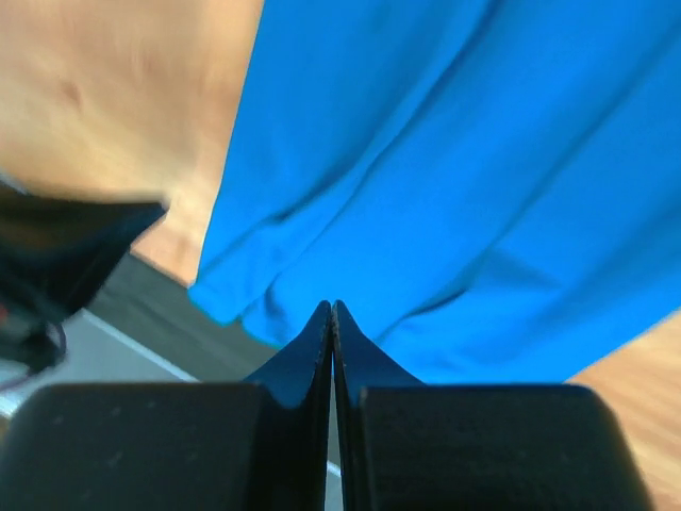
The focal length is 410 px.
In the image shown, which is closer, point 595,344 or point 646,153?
point 646,153

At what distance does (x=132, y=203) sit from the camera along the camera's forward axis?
0.23 meters

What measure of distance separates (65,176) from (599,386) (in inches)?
16.49

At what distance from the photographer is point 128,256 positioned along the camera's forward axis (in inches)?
13.97

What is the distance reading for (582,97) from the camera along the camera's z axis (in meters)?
0.17

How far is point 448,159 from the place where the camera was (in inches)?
8.30

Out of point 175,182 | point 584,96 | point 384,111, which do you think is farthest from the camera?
point 175,182

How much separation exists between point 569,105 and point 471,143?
1.73 inches

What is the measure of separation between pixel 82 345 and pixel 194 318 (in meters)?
0.20

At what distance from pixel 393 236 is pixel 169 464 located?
224mm

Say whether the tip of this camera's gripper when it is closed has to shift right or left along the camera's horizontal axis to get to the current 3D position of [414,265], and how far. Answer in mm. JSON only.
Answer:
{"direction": "right", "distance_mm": 49}

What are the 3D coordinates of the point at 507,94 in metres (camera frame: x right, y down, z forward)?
(0.077, -0.072, 0.184)

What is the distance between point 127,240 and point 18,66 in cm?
17.5

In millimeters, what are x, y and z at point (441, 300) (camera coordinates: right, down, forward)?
(66, 30, 259)

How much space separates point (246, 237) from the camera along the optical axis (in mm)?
282

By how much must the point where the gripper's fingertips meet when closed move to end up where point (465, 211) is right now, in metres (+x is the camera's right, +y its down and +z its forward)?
(0.071, -0.043, 0.074)

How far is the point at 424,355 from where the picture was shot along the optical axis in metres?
0.28

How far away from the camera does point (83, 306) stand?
21.9cm

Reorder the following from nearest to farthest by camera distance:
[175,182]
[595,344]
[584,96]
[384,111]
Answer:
1. [584,96]
2. [384,111]
3. [595,344]
4. [175,182]

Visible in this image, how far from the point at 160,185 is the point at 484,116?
0.23 m

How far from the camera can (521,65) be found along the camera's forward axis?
0.18m

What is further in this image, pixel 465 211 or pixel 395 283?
pixel 395 283

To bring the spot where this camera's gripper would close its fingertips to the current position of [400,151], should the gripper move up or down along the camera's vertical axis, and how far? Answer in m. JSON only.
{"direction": "up", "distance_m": 0.074}

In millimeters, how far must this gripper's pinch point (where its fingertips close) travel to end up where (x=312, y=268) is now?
137

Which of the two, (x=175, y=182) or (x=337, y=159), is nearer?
(x=337, y=159)

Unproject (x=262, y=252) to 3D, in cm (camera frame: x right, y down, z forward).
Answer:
(-5.1, -0.1, 28.4)

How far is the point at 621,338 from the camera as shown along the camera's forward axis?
0.721ft
